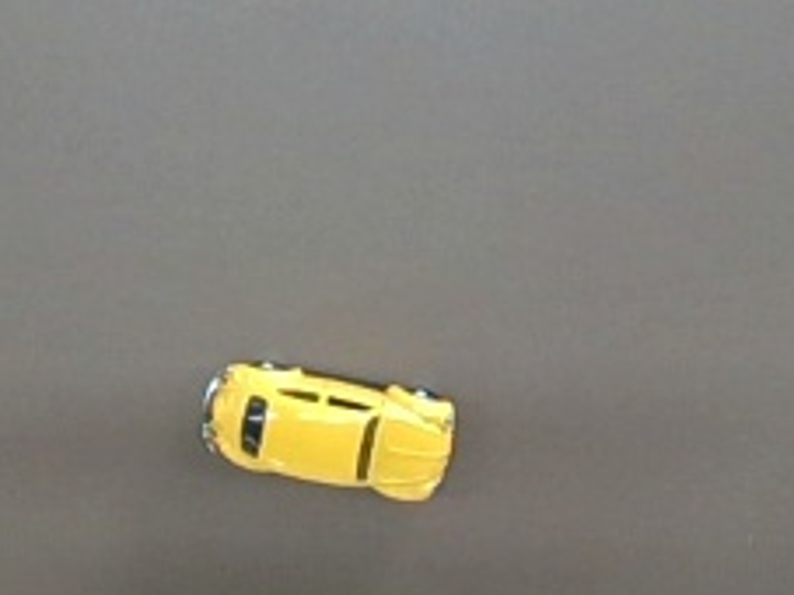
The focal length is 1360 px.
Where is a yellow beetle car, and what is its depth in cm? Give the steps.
Position in the image: (274, 418)
Edges: (206, 409), (450, 451)
Apparent size = sqrt((450 - 206)**2 + (451 - 409)**2) = 248 px
True size ~ 10.8 cm
Depth = focal length * true size / apparent size = 1360 * 10.8 / 248 = 59.2 cm
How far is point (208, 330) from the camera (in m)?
0.609
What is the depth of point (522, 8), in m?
0.582
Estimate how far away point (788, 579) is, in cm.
61.8
